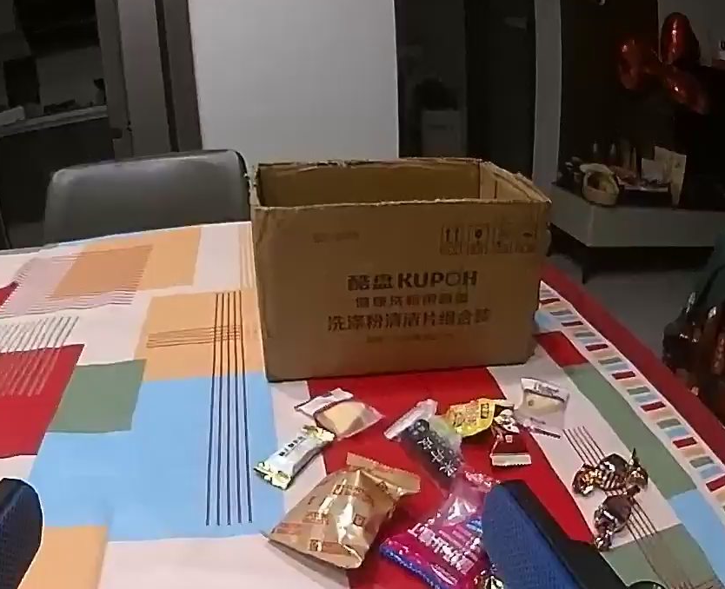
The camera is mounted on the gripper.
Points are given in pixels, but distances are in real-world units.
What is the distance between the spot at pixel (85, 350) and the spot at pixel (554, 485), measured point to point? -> It's about 436 millimetres.
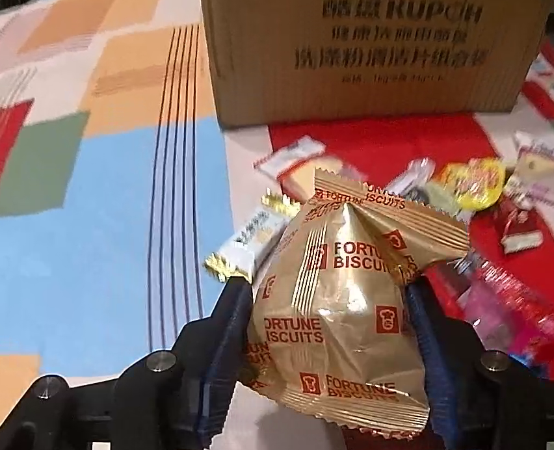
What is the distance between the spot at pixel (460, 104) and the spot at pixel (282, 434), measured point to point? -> It's about 249 millimetres.
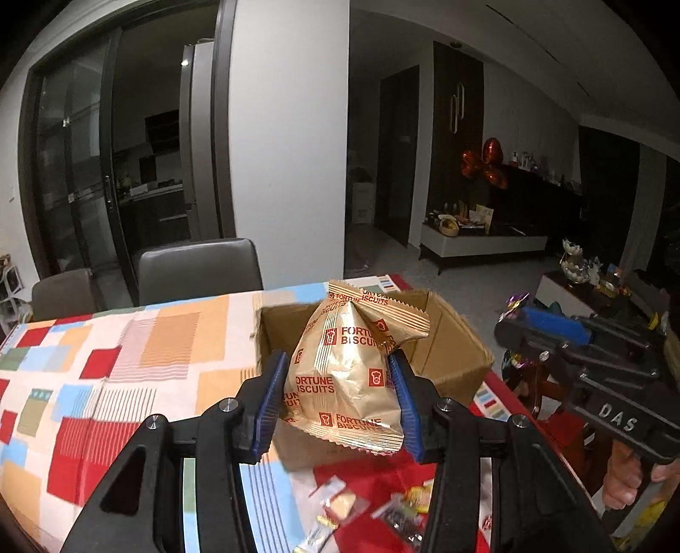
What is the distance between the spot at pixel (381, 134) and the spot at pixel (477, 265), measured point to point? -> It's about 2044 millimetres.
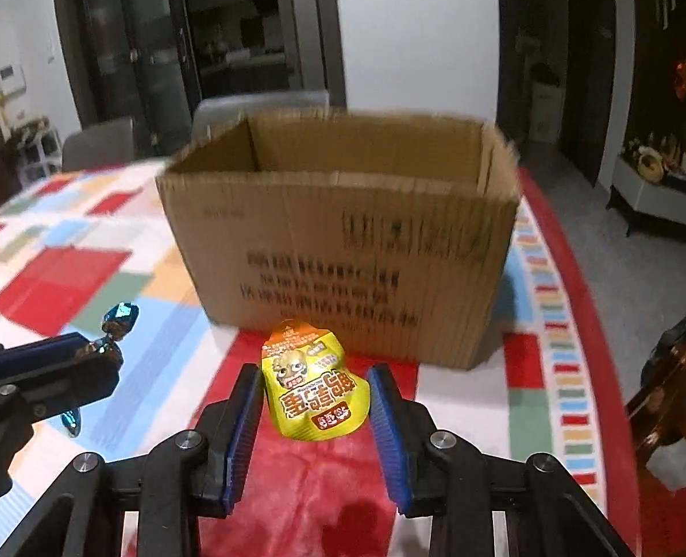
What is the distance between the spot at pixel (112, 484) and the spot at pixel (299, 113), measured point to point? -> It's about 322 millimetres.
